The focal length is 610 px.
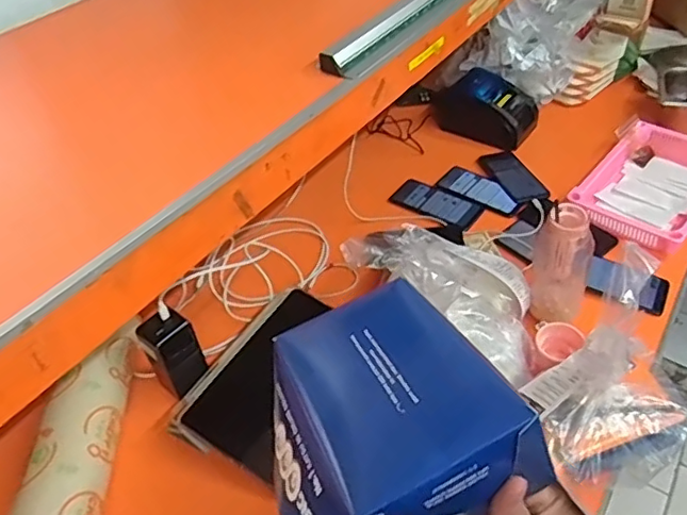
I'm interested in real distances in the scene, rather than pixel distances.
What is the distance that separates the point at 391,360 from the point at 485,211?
29.85 inches

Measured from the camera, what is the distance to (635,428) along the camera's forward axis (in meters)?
0.695

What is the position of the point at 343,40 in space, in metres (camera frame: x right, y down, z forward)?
(0.002, -0.287, 0.793)

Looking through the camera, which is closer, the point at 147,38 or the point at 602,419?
the point at 602,419

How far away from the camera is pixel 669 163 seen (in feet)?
3.655

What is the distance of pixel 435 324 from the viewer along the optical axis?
417 mm

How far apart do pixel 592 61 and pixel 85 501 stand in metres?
1.216

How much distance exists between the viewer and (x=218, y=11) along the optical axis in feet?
3.105

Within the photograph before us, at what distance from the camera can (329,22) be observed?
3.061 ft

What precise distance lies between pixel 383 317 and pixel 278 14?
667 millimetres

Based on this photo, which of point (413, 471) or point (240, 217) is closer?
point (413, 471)

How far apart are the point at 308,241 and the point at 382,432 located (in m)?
0.744

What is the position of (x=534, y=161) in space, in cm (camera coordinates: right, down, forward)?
(41.5, -20.9, 127.9)

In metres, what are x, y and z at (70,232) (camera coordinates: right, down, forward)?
(-0.429, -0.042, 1.015)

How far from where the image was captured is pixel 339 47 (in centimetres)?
78.8

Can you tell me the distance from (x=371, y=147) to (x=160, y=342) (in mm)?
598

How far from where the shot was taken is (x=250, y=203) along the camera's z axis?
1.964 ft

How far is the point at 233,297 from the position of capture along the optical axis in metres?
0.984

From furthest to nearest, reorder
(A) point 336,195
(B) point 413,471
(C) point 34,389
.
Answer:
(A) point 336,195
(C) point 34,389
(B) point 413,471

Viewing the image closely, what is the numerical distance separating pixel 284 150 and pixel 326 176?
22.00 inches

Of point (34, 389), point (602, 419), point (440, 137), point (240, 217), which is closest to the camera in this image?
point (34, 389)

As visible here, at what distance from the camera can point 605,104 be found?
129.7 centimetres

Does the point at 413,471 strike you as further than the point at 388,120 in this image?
No
